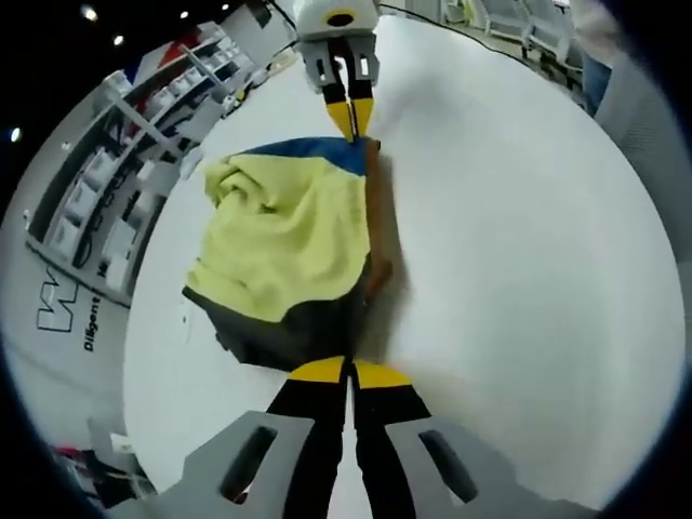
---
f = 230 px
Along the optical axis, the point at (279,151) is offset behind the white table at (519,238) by 11.5 centimeters.
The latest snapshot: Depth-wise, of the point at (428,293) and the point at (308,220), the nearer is the point at (428,293).
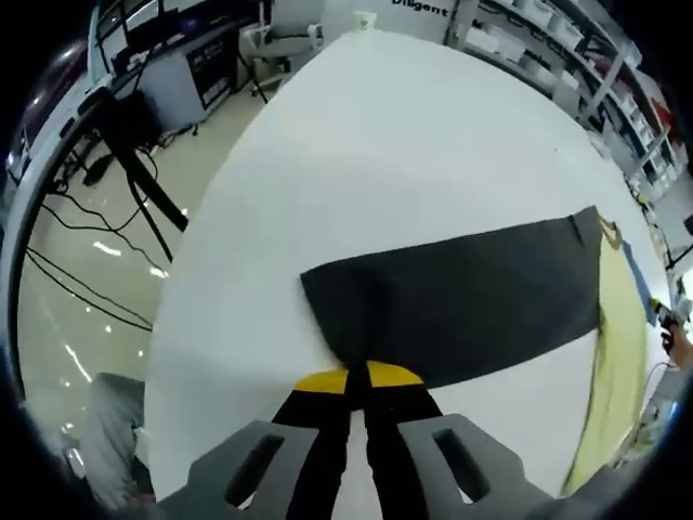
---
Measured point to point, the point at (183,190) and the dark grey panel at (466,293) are 162.2 centimeters apart.
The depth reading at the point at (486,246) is 15.5 centimeters.
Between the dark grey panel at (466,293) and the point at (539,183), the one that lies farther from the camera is the point at (539,183).
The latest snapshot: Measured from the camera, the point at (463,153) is 21.6 centimeters away.
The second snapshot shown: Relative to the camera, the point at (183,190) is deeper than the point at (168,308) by 103.0 centimeters.
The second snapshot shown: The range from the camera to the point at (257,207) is 16.8 centimeters.
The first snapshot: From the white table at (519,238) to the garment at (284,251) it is 18.2 centimeters.
